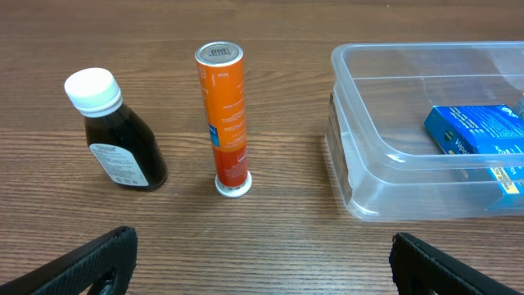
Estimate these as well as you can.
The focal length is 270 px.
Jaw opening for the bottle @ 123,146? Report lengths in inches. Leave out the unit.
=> 1.8
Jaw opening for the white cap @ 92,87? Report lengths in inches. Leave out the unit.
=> 1.2
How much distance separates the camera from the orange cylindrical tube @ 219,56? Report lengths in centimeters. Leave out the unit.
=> 14.9
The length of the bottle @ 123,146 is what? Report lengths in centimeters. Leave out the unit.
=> 11.2
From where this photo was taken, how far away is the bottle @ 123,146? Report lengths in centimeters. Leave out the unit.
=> 20.0
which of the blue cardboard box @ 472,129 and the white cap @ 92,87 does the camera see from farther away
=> blue cardboard box
